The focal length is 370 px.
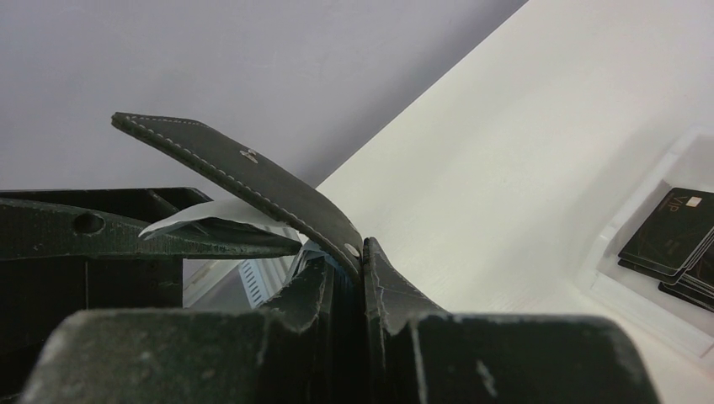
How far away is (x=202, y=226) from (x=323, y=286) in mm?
80

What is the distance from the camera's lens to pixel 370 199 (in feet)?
1.91

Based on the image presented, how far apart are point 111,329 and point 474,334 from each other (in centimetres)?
3.4

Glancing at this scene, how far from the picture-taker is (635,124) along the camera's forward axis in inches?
17.11

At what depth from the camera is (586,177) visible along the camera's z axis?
0.43m

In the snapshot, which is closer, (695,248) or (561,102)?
(695,248)

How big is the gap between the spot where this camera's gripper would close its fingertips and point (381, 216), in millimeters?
409

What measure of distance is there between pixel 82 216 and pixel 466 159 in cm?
48.0

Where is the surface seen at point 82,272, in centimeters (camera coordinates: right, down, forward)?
(-11.6, 2.9, 15.4)

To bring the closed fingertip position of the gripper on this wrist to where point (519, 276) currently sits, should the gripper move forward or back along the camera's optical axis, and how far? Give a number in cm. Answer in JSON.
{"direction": "forward", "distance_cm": 27.2}

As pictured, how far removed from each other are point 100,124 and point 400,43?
1.497ft

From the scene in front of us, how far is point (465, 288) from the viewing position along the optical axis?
17.57 inches

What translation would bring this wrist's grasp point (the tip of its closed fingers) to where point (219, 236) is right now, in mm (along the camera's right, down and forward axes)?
(-54, -3, -1)

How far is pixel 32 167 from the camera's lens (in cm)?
46.7

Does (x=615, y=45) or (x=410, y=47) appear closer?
(x=615, y=45)

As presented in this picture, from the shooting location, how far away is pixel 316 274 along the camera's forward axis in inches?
4.03

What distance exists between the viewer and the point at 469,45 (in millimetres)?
662

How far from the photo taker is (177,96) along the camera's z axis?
49.3 centimetres

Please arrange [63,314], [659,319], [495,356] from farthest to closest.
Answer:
1. [659,319]
2. [63,314]
3. [495,356]

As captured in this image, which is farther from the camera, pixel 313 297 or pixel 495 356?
pixel 313 297

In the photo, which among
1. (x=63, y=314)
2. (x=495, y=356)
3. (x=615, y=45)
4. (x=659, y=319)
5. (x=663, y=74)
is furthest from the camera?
(x=615, y=45)

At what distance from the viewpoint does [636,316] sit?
32.7cm

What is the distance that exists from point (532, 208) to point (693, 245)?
15.2 cm

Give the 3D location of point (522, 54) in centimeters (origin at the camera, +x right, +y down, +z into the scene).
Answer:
(26.0, -23.2, 56.3)

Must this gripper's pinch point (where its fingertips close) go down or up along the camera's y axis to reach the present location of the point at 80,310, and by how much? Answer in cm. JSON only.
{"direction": "down", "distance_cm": 2.9}

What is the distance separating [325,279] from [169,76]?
0.48 meters

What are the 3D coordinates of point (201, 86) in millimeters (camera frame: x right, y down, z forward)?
(-211, -161, 499)
